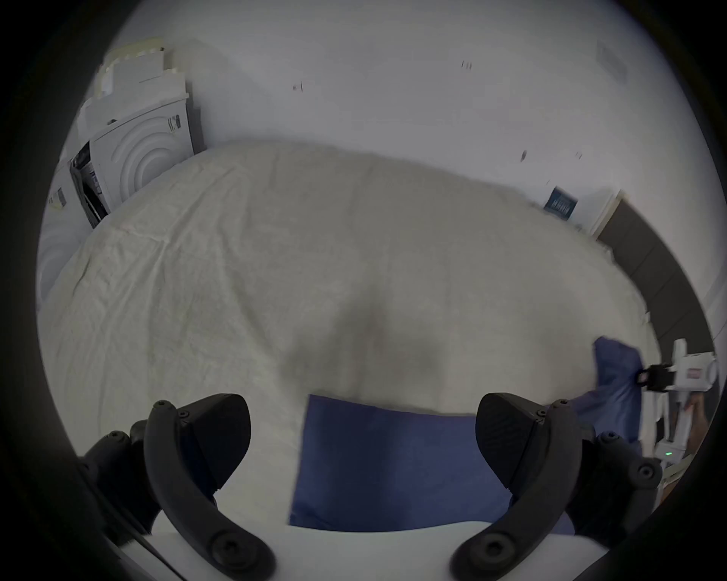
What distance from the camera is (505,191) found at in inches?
26.13

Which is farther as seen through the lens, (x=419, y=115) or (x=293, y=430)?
(x=419, y=115)

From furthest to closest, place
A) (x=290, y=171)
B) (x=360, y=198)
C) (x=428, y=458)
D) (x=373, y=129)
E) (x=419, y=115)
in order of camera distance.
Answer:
(x=373, y=129) > (x=419, y=115) > (x=290, y=171) > (x=360, y=198) > (x=428, y=458)

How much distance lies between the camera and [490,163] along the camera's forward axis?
0.689 m

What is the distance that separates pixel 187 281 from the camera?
0.801ft

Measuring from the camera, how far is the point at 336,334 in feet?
0.754

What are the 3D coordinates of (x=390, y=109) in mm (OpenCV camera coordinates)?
(101, -704, 629)

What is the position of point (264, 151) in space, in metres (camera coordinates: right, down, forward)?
(-0.368, -0.518, 0.626)

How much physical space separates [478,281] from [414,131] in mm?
720

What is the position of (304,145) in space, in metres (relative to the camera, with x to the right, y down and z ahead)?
(-0.235, -0.573, 0.695)

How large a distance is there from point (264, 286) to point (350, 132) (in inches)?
31.88

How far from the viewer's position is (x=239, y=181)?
44.4cm

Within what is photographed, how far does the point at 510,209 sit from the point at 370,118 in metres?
0.628

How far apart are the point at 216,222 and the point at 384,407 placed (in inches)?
16.03

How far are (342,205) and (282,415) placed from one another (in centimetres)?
36.3

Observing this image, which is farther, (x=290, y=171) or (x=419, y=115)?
(x=419, y=115)

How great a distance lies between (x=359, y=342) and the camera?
22.8cm

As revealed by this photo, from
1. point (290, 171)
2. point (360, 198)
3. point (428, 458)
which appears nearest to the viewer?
point (428, 458)

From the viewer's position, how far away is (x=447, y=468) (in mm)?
150

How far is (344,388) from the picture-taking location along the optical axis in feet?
0.641

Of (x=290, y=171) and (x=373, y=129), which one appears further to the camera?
(x=373, y=129)

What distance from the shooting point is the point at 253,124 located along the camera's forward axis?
2.387ft

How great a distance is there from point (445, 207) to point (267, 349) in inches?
18.08
